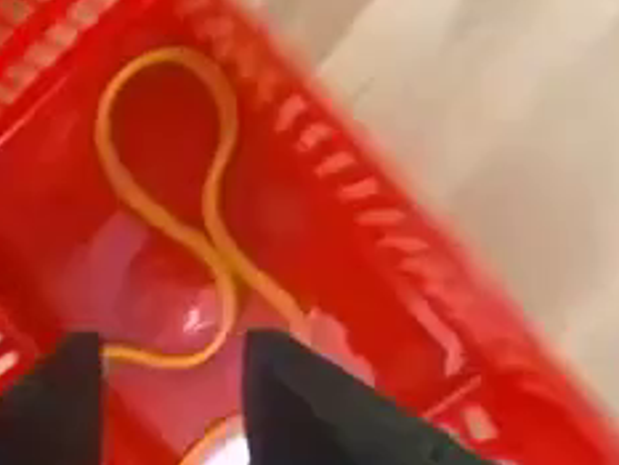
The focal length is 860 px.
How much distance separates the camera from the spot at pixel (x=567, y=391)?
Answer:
Roughly 162mm.
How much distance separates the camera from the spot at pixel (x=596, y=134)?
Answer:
Roughly 213mm.
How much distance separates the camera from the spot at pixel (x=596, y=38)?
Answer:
Roughly 211mm.
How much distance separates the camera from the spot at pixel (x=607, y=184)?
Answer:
Roughly 214mm.
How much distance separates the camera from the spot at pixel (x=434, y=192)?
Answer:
Roughly 216mm.
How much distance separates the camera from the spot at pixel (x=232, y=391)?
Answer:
Roughly 220mm.
